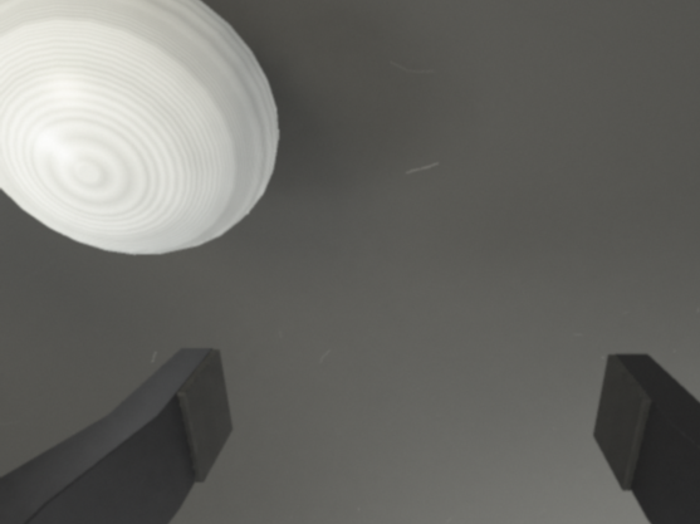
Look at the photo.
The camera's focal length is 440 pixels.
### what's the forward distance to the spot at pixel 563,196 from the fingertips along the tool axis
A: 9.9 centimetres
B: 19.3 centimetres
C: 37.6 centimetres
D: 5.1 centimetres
A

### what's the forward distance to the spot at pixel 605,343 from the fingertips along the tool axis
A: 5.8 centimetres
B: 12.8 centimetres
B

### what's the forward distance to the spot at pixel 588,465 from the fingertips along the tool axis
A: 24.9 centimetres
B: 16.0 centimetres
B

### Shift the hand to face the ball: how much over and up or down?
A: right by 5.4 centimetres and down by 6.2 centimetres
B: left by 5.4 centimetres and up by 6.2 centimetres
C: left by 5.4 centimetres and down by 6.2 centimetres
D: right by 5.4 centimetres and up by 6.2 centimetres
B

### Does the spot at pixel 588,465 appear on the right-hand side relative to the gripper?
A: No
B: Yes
B

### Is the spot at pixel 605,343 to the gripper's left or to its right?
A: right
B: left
A

